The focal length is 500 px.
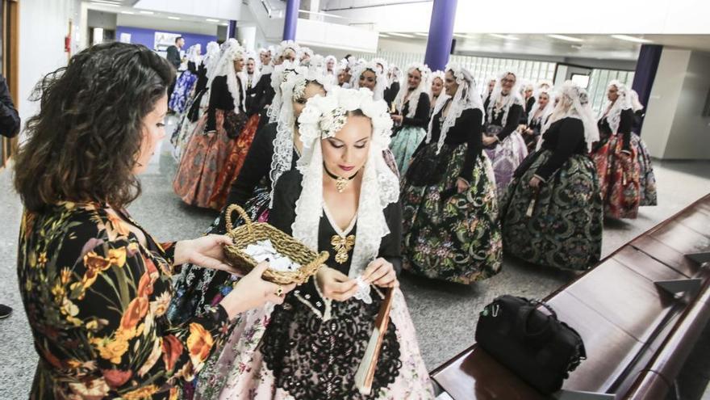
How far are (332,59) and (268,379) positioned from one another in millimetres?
6270

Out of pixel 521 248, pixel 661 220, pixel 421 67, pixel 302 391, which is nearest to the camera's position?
pixel 302 391

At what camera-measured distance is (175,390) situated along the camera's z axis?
106cm

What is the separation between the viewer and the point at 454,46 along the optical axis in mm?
15617

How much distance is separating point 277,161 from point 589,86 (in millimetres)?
15436

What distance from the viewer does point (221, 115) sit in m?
4.82

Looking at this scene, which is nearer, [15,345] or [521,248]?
[15,345]

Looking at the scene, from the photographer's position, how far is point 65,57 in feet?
27.7

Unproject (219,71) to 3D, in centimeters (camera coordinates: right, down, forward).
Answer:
(-129, -122, 480)

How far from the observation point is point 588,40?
11.2 metres

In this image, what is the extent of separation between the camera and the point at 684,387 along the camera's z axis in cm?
148

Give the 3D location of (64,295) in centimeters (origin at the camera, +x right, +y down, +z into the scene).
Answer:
(-48, 16, 84)

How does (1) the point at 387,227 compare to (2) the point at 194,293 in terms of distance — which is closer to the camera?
(1) the point at 387,227

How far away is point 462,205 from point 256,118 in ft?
7.26

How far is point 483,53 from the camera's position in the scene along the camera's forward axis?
58.3ft

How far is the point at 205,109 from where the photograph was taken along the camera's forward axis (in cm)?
525

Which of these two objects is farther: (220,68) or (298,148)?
(220,68)

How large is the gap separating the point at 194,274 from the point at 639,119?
678 centimetres

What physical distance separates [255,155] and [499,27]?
1088 centimetres

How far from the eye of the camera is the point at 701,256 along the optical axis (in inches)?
118

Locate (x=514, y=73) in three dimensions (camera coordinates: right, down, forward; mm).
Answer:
(1848, -1469, 5836)

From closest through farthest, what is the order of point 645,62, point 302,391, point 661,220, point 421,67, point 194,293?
1. point 302,391
2. point 194,293
3. point 421,67
4. point 661,220
5. point 645,62

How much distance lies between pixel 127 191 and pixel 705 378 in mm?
1564
